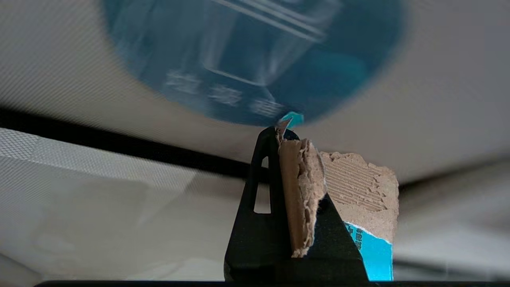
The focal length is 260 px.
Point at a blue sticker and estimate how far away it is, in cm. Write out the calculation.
Location: (252, 60)
Edge pixels: (125, 62), (383, 62)
Size in the image = 383 - 125 = 258 px
True size: about 9.1 cm
Depth = focal length * true size / size in the image = 260 * 9.1 / 258 = 9.2 cm
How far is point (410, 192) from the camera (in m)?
0.179
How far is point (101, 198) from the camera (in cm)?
17.7
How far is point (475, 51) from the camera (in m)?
0.081
